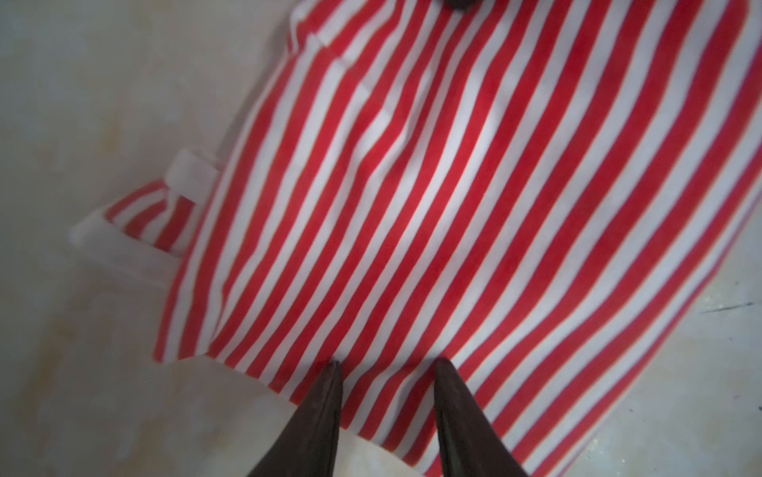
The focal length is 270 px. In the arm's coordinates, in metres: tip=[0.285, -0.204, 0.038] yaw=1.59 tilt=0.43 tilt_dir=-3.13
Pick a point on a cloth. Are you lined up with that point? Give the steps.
Cloth: pixel (453, 186)
Where the gripper would land: (380, 380)
Gap right in the image ~ 0.024 m
Gap up in the image ~ 0.065 m
Image right, in the arm's axes = (cos(yaw), sin(yaw)) = (cos(1.59), sin(1.59)) = (-0.019, 1.000)
Image up, in the arm's axes = (-sin(yaw), cos(yaw)) = (-1.000, -0.019)
Move = gap right * image right + gap up * image up = 0.024 * (-0.019, 1.000) + 0.065 * (-1.000, -0.019) = (-0.065, 0.023) m
New position = tip + move = (0.285, -0.204) + (-0.065, 0.023) = (0.220, -0.181) m
Length of the move = sqrt((-0.065)**2 + 0.023**2) = 0.069 m
Lined up (within 0.02 m)? 0.069 >= 0.02, so no
